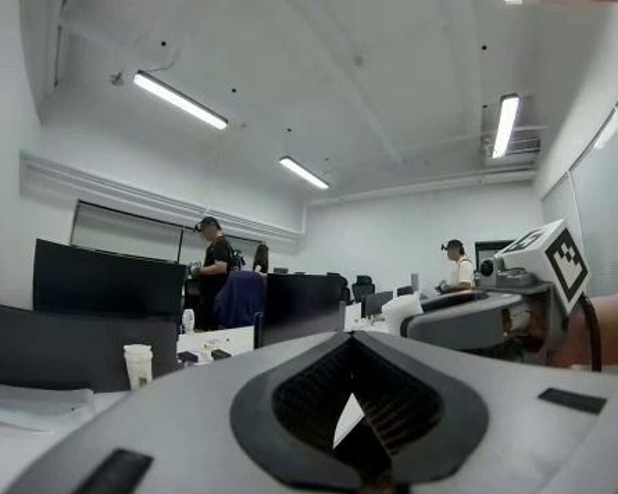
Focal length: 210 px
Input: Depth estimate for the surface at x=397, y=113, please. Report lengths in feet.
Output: 8.5 feet
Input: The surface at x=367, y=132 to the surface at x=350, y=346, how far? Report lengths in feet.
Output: 12.3 feet
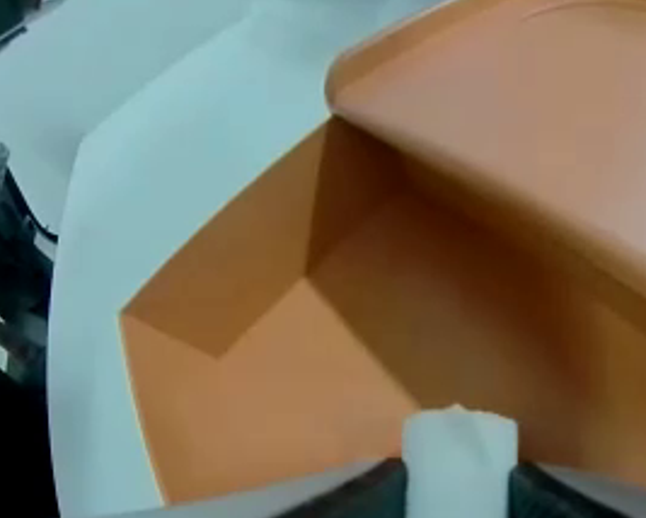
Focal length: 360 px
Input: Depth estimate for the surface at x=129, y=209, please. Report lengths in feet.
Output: 1.3 feet
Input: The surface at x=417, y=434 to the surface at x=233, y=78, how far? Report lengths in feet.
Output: 1.7 feet
